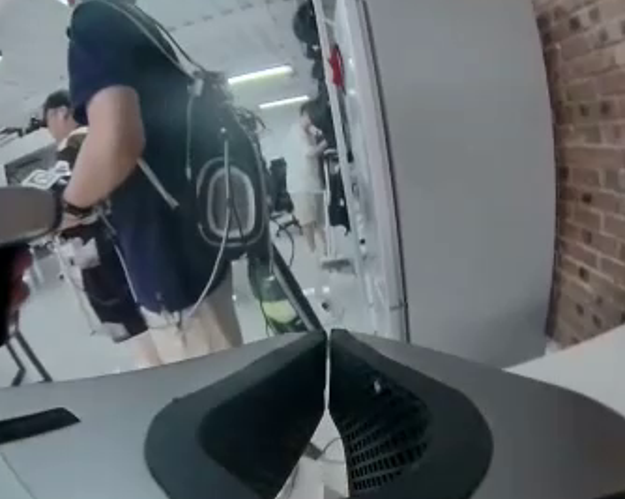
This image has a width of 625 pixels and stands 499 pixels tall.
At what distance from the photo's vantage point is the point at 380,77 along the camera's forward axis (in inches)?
22.00

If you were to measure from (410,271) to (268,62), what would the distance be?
3703 millimetres

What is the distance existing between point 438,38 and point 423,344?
828 millimetres

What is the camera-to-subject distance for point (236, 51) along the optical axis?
3.072 metres

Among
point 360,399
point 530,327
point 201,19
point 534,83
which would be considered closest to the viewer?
point 360,399

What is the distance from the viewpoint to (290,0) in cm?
224.1

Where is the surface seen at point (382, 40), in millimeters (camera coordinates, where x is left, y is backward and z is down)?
(-161, -527, -478)

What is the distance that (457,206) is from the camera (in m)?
0.653

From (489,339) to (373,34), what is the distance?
91.7 centimetres

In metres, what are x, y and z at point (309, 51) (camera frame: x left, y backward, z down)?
(0.022, -1.121, -0.925)

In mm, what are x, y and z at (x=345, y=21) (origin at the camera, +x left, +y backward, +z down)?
(-74, -531, -537)

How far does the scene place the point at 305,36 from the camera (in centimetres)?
98.6

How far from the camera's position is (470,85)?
0.547 m

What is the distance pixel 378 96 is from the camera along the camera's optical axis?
0.576 metres

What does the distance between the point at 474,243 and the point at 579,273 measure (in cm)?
37.6

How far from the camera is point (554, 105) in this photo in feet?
1.918

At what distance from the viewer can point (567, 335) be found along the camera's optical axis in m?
0.729

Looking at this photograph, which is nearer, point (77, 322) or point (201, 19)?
point (77, 322)

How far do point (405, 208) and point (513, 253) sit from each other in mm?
352

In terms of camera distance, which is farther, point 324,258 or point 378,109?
point 324,258

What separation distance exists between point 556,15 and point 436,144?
1.746 feet

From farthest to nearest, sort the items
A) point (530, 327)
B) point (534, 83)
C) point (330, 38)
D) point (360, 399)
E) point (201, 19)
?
point (201, 19), point (330, 38), point (530, 327), point (534, 83), point (360, 399)

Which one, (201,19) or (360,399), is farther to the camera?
(201,19)
